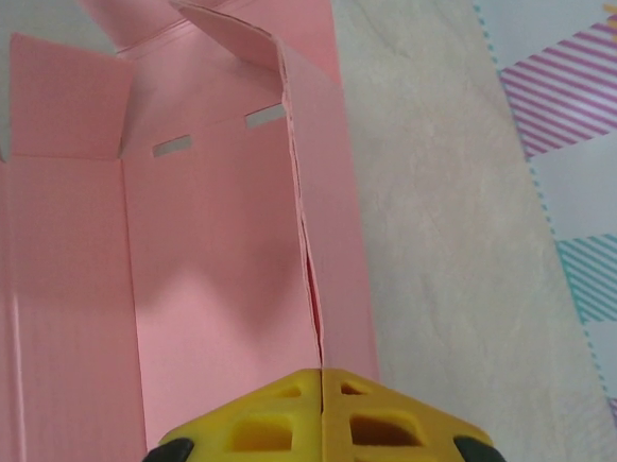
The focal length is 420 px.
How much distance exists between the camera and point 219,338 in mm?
164

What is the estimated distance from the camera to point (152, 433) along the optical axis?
0.562 feet

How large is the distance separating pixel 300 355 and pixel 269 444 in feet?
0.25

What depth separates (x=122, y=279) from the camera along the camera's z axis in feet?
0.58

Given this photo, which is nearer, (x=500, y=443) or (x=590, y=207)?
(x=500, y=443)

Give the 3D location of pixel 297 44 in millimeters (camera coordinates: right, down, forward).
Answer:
(-4, -68, 152)

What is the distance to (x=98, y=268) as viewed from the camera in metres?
0.17

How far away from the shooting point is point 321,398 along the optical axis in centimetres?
7.5

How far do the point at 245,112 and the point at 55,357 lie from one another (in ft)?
0.38

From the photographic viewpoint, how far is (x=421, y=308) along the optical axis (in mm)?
265

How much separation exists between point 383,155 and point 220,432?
0.743 ft

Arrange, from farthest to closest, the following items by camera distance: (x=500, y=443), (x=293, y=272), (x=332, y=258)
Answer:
(x=500, y=443) → (x=293, y=272) → (x=332, y=258)

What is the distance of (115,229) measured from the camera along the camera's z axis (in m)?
0.18

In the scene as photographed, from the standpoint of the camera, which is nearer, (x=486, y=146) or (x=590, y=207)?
(x=486, y=146)

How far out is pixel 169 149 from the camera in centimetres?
17.6

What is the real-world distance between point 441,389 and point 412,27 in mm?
256

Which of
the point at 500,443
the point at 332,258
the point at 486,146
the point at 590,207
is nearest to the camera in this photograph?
the point at 332,258

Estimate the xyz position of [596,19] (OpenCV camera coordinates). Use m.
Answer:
(0.226, -0.166, 0.324)

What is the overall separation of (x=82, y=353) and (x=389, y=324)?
16.1 cm

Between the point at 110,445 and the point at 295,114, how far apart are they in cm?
14.4

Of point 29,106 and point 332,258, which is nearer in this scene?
point 332,258

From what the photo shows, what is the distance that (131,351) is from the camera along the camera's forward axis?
174 mm

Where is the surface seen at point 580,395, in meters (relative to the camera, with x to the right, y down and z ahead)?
(0.245, 0.148, 0.367)
